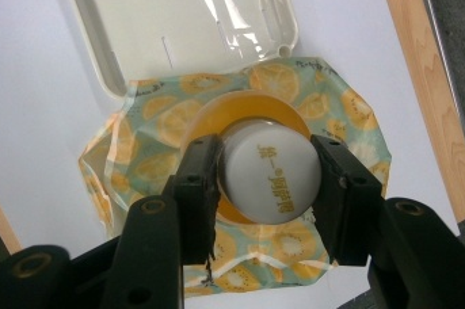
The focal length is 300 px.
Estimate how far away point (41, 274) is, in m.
0.053
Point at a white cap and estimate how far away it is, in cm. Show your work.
Pixel: (269, 166)
Endpoints: (220, 164), (319, 181)
Apparent span = √((319 - 220)² + (181 - 164)²) = 100 px
Real span ≈ 3.1 cm
Distance from the camera = focal length × real span / apparent span = 300 × 3.1 / 100 = 9.3 cm
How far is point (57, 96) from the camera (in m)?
0.300
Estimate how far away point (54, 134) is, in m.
0.302
